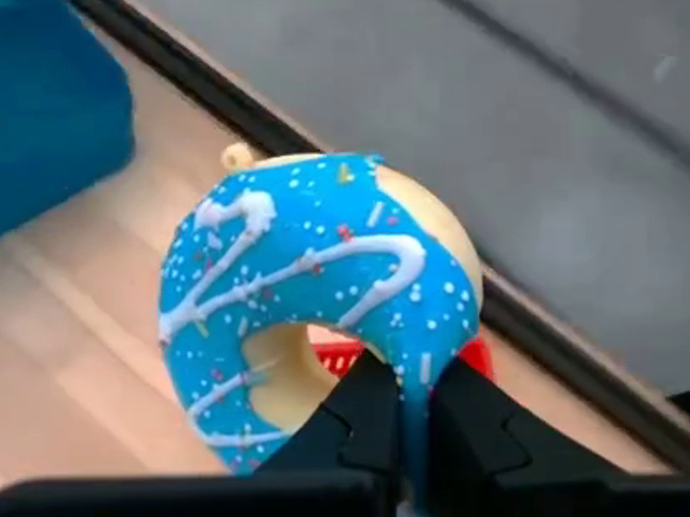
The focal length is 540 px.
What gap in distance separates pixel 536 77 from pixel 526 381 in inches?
59.75

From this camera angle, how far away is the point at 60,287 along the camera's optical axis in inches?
12.57

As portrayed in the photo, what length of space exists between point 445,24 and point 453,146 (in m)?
0.451

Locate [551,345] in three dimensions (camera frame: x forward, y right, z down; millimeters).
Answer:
(339, 132, 56)

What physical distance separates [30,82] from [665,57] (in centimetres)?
194.2

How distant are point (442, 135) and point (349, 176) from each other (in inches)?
57.93

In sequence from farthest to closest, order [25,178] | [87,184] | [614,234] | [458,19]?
[458,19] → [614,234] → [87,184] → [25,178]

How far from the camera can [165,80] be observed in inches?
15.24

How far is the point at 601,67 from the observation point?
1.675 m

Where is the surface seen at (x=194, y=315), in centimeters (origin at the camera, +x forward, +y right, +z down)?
(10.1, -2.8, 1.1)

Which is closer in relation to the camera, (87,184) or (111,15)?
(87,184)

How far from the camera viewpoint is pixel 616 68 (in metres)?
1.680

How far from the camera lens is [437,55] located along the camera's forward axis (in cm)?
161.3

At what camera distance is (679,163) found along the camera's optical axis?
5.168ft

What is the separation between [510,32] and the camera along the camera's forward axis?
1.691 meters

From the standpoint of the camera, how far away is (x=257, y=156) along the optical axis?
1.220 feet

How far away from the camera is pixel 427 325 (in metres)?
0.084

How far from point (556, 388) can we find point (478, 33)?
156.9 centimetres

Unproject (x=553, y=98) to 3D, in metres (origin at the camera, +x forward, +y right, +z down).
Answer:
(1.607, 0.626, -0.479)

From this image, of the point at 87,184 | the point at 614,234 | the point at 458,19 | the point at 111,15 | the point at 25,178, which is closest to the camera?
the point at 25,178

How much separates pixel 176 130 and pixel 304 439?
34.4 centimetres

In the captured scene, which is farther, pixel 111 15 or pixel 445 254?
pixel 111 15

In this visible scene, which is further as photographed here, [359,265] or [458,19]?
[458,19]
